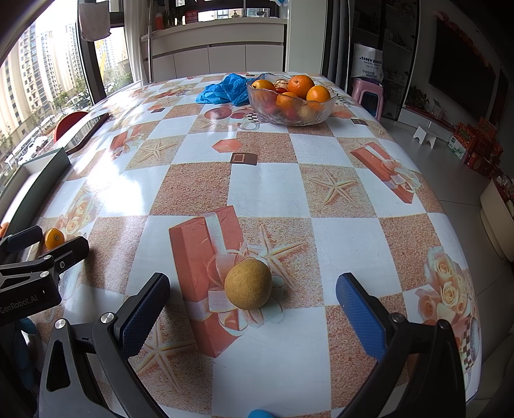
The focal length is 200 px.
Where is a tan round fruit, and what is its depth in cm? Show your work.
Location: (249, 280)
Endpoints: (224, 283), (271, 283)
Apparent size = 271 - 224 = 47 px
Real size: about 2.4 cm
Depth = focal length * real size / apparent size = 200 * 2.4 / 47 = 10.2 cm
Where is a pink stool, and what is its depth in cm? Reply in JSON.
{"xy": [366, 90], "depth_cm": 113.1}
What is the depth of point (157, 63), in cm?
106.2
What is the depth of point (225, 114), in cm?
26.2
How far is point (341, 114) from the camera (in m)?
0.268
